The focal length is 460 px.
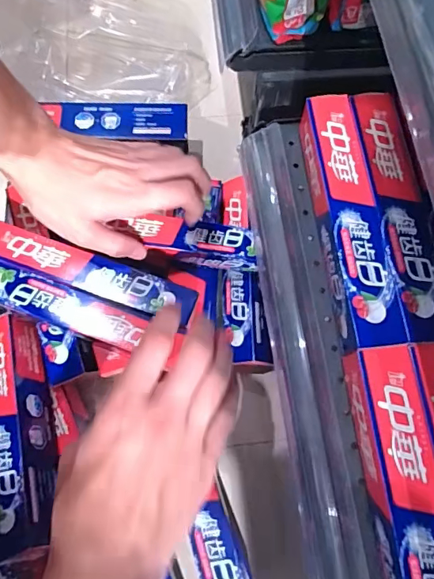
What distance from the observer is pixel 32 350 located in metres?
0.467

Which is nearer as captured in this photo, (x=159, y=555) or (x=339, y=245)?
(x=159, y=555)

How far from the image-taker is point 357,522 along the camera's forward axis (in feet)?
1.142

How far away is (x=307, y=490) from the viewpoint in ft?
1.228

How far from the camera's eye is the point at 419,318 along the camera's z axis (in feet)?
1.116

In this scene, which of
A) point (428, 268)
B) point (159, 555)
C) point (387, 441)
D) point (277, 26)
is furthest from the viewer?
point (277, 26)

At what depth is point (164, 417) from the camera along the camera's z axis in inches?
11.52

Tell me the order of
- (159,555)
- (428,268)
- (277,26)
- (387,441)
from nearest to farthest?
(159,555) < (387,441) < (428,268) < (277,26)

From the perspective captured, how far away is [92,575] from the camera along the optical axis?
250 mm

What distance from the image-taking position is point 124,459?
0.921ft

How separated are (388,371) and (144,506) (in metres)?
0.186

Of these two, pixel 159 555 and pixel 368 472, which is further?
pixel 368 472

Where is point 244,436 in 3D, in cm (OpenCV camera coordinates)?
(3.1, 16.2, 52.1)

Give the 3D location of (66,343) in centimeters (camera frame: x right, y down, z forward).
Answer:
(-14.9, 5.3, 46.1)

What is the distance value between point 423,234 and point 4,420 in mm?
387

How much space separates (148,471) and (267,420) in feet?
0.854

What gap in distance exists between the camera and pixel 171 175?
381mm

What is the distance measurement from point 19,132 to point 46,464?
0.281 meters

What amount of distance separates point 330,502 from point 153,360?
7.21 inches

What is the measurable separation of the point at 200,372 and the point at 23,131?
22.0cm

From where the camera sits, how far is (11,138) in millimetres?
333

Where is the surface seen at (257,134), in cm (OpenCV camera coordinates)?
(4.1, -15.8, 45.3)

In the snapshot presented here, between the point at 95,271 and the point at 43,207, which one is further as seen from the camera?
the point at 95,271
